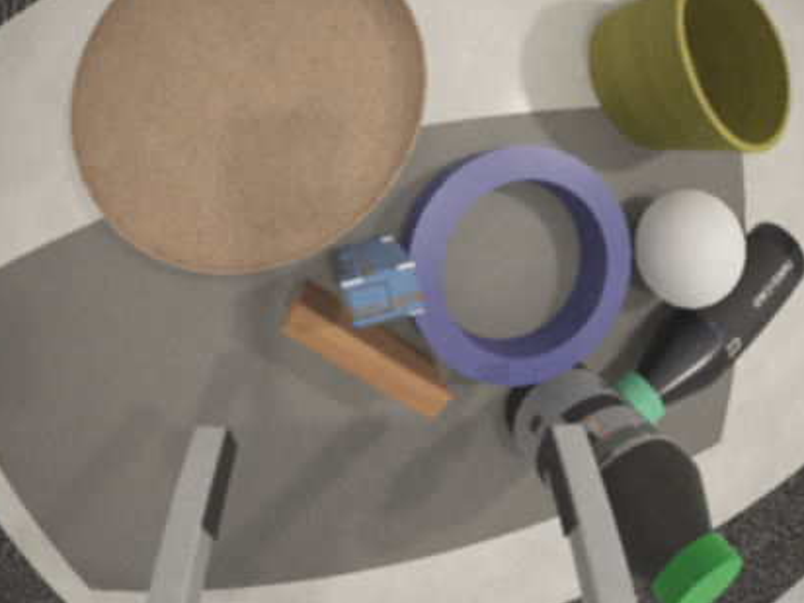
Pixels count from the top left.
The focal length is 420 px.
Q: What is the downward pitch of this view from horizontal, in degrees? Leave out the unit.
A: 72
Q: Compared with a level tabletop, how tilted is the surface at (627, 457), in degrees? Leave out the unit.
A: 90
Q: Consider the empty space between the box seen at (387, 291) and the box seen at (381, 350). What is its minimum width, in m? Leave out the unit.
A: 0.009
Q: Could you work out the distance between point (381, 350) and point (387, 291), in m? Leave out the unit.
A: 0.041
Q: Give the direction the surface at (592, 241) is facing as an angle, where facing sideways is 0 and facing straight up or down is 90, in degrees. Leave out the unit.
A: 0
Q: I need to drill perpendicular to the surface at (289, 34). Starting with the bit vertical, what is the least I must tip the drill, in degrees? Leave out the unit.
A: 0
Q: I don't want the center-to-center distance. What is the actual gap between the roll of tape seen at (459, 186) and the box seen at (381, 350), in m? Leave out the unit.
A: 0.006
